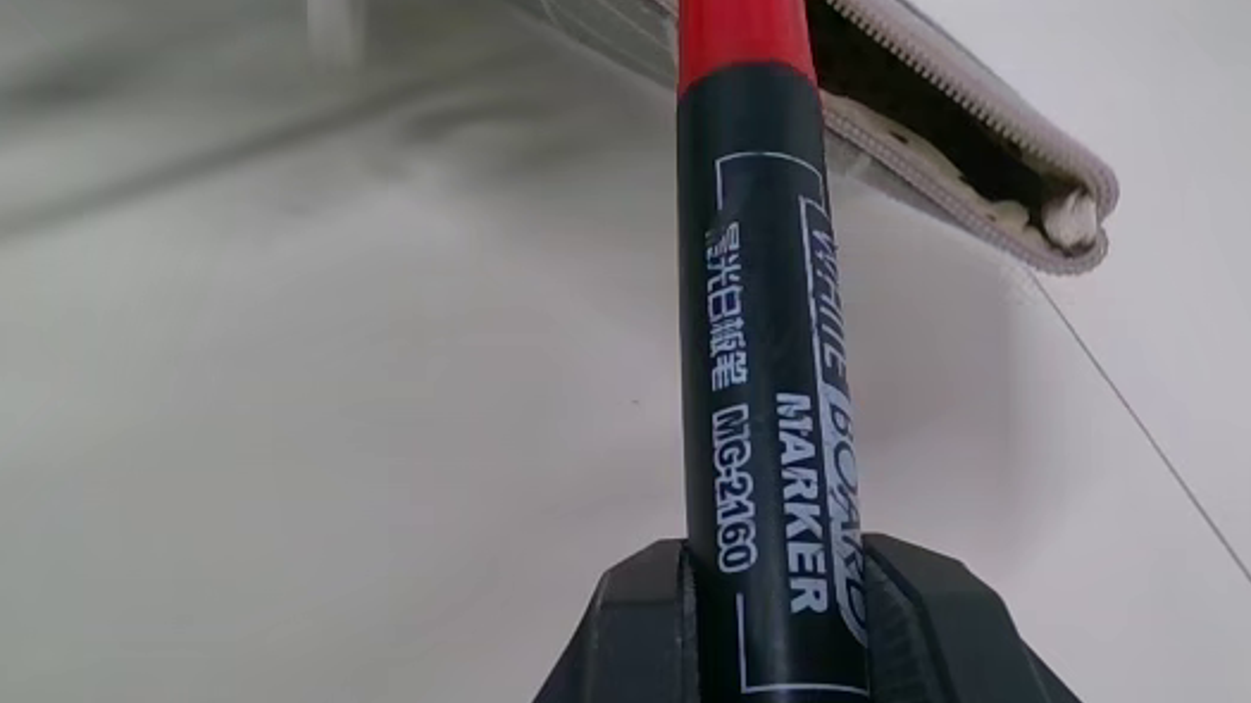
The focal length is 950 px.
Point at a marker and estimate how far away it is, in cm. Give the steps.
Location: (770, 461)
Edges: (685, 437), (852, 429)
Size in pixels = sqrt((852 - 685)^2 + (437 - 429)^2) = 167 px
Physical size: about 1.6 cm
Depth = focal length * physical size / size in pixels = 950 * 1.6 / 167 = 9.1 cm
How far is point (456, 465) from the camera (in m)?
0.187
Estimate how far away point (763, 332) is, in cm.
9.4
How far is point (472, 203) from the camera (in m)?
0.218
